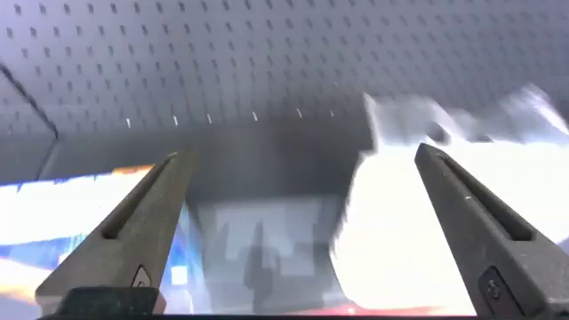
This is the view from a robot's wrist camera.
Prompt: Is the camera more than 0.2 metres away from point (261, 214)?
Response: yes

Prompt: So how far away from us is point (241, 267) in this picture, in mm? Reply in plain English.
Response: Point (241, 267) lies at roughly 330 millimetres from the camera.

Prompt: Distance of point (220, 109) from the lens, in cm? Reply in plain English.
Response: The depth of point (220, 109) is 48.7 centimetres.

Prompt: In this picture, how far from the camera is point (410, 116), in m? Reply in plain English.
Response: The distance from the camera to point (410, 116) is 0.226 metres.

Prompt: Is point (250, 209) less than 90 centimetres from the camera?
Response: yes

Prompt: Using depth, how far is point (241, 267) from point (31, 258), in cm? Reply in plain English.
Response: Going straight from point (241, 267) to point (31, 258) covers 18.7 centimetres.

